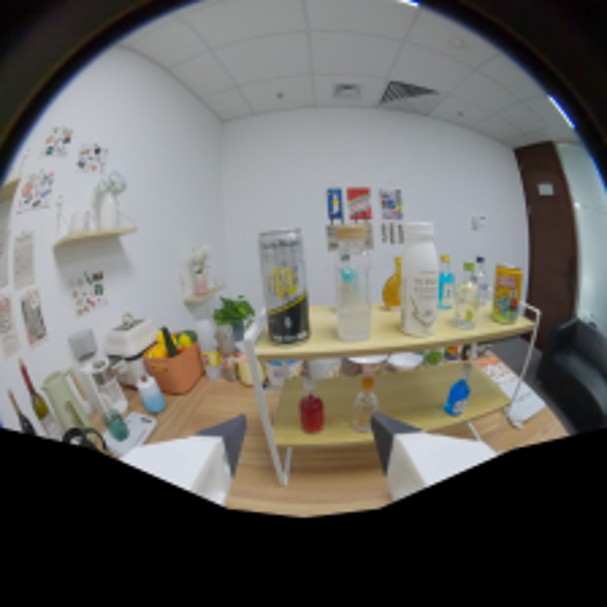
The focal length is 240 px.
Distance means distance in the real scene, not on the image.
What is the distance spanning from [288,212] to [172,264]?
3.738ft

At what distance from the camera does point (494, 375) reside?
1.996 feet

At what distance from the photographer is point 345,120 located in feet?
5.537

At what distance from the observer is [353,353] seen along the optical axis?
27.9cm

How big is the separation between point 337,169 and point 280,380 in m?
1.863

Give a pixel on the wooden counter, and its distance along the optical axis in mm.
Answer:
(326,475), 404 mm

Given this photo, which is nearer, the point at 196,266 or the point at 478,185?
the point at 196,266

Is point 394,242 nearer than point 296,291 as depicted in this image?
No

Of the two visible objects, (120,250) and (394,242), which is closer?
(120,250)

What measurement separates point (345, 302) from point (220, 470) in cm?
23.5

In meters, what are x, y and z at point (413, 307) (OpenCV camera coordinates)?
(0.140, 0.003, 0.281)

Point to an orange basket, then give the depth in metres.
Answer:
(177, 369), 0.669 metres

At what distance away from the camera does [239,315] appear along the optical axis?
148.5 cm

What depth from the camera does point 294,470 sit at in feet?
1.391

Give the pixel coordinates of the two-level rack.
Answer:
[521,329]

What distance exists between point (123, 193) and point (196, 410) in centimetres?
99.0

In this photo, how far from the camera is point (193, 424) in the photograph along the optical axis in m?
0.565

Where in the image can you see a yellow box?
[508,291]

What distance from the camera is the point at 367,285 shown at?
0.926ft

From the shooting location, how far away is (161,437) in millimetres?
492

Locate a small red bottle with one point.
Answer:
[312, 410]

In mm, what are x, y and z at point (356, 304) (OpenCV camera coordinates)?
(64, 0, 283)

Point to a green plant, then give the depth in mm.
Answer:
(234, 315), 1471 mm
